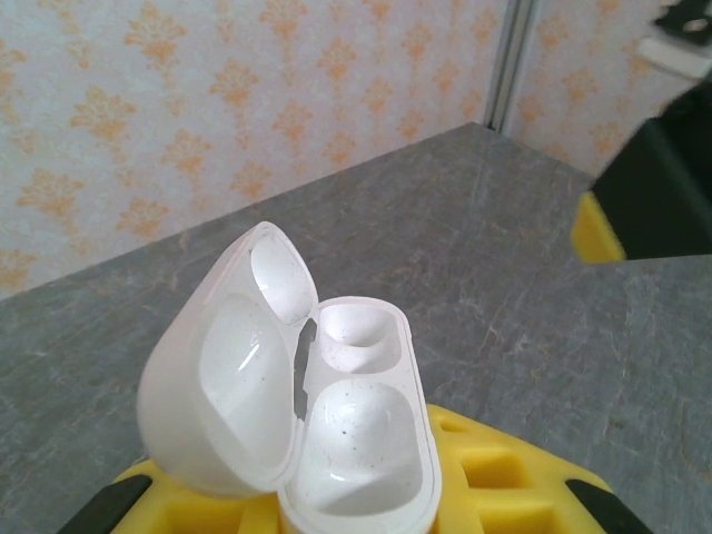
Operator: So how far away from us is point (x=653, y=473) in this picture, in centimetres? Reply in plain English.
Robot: Along the camera's viewing axis, point (x=653, y=473) is 33 cm out.
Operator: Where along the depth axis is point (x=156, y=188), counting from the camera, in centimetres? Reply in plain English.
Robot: The distance from the camera to point (x=156, y=188) is 50 cm.
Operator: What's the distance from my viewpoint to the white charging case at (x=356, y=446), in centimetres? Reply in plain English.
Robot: Relative to the camera, the white charging case at (x=356, y=446) sits at a depth of 7 cm.
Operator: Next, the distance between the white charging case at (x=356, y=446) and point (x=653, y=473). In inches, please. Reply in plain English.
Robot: A string stretched from the white charging case at (x=356, y=446) to point (x=653, y=473) would measure 15 in.
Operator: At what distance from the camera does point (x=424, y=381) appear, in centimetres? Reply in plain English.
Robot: From the lens, point (x=424, y=381) is about 39 cm away.
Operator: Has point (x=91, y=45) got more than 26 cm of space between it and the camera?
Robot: Yep
